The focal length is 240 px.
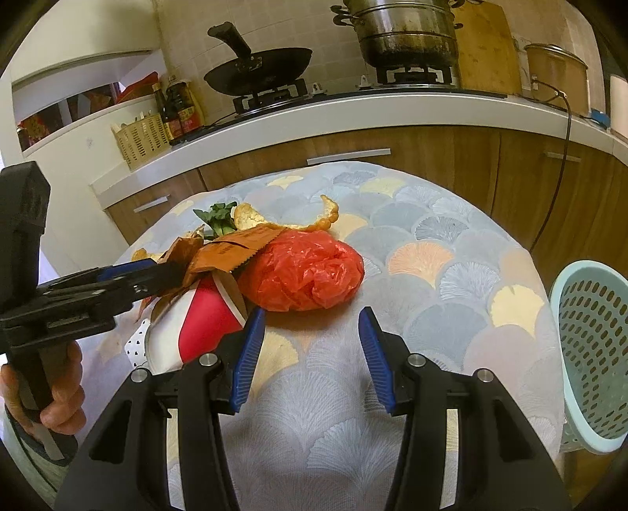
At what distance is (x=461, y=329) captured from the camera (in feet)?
0.436

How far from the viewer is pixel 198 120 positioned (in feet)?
2.599

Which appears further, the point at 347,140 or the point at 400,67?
the point at 400,67

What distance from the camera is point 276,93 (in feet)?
1.852

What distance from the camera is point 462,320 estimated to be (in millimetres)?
137

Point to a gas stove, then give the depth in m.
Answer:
[364, 82], 0.382 m

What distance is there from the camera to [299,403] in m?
0.126

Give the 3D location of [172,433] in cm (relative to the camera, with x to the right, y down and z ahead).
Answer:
(-10.0, 12.6, 11.5)

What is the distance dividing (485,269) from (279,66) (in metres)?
0.594

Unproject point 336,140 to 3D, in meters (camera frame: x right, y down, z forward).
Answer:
(0.039, -0.190, 0.368)

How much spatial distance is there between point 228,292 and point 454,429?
0.541 ft

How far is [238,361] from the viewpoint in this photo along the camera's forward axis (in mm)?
79

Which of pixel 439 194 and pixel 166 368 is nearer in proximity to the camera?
pixel 166 368

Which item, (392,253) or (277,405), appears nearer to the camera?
(277,405)

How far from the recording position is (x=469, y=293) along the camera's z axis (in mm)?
150

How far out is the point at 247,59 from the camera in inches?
15.41

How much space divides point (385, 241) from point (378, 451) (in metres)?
0.168

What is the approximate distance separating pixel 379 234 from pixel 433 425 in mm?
187
